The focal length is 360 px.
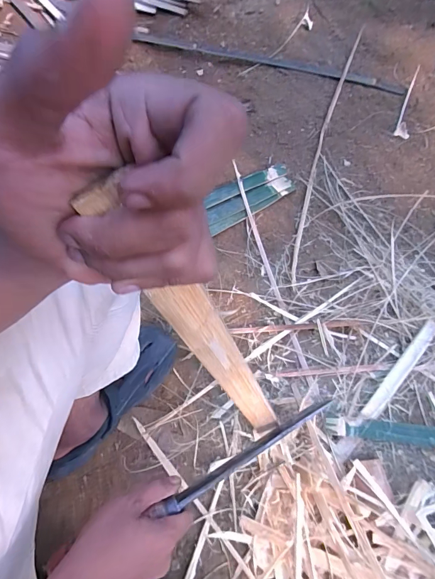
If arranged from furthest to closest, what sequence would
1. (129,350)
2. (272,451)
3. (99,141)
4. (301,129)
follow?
(301,129) > (272,451) > (129,350) > (99,141)

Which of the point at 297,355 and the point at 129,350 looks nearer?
the point at 129,350

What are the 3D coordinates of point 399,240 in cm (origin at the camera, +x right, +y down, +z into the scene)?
(37.4, -10.1, 74.4)

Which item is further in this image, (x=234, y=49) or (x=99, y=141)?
(x=234, y=49)

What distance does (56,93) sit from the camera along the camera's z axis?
0.290 feet

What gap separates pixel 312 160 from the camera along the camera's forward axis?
0.818 metres

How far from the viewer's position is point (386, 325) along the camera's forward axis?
2.108 ft

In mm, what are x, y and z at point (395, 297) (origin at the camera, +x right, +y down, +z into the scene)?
(332, 15, 676)

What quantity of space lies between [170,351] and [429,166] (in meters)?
0.705

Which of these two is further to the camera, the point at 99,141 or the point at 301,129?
the point at 301,129

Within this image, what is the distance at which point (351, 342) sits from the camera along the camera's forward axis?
0.646 m

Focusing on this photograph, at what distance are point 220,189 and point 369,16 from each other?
2.485 feet

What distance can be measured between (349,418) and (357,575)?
200 mm

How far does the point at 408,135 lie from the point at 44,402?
0.929 metres

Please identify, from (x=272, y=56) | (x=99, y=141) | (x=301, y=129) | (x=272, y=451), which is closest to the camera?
(x=99, y=141)

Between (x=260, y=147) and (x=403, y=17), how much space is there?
0.648 m

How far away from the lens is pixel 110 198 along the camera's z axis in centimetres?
13.8

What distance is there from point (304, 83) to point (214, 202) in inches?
17.31

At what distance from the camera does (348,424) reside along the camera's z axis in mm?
568

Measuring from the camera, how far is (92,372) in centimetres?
43.3

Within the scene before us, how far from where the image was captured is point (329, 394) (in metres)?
0.606

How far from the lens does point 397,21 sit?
1.020 m

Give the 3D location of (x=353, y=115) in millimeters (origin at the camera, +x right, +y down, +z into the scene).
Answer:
(331, -423, 880)
